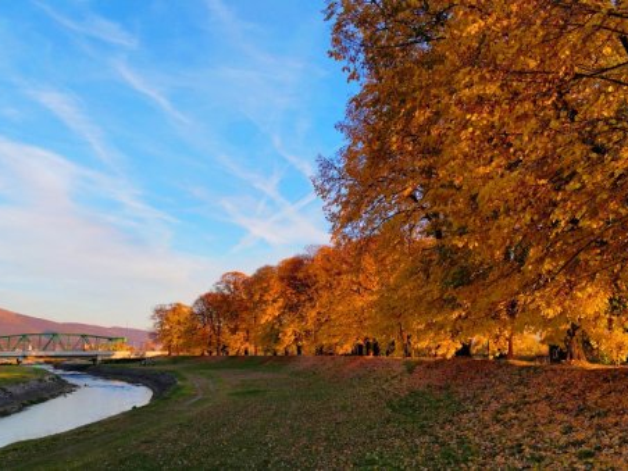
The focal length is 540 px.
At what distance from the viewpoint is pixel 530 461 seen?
11.2 meters

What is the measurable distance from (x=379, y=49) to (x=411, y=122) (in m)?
2.08

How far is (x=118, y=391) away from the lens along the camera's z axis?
7699 cm

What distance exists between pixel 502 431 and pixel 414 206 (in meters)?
8.04

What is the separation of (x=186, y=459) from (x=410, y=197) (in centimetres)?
1221

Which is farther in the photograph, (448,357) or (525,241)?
(448,357)

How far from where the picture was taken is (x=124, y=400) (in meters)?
61.8

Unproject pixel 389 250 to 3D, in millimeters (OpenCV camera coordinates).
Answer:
(2860, 583, 20667)

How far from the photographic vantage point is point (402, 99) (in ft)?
51.2

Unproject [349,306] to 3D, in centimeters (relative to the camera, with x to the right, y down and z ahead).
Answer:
(317, 643, 4904)

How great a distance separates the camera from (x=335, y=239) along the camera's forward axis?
20.7m

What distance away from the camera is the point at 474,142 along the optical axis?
10.6 metres

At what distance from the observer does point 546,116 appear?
32.0ft

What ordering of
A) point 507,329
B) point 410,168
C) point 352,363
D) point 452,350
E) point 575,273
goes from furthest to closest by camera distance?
point 352,363, point 452,350, point 507,329, point 410,168, point 575,273

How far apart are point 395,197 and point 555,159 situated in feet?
32.9

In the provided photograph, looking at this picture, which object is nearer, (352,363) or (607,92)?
(607,92)

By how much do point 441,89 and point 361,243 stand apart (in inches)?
381

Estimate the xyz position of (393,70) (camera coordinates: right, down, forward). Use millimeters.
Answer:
(2216, -4614, 15184)

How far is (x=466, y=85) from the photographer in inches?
425

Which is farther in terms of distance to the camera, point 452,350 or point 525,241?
point 452,350

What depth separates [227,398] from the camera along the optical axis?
127ft

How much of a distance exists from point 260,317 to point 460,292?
65.2 meters

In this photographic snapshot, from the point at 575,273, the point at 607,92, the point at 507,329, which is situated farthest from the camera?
the point at 507,329
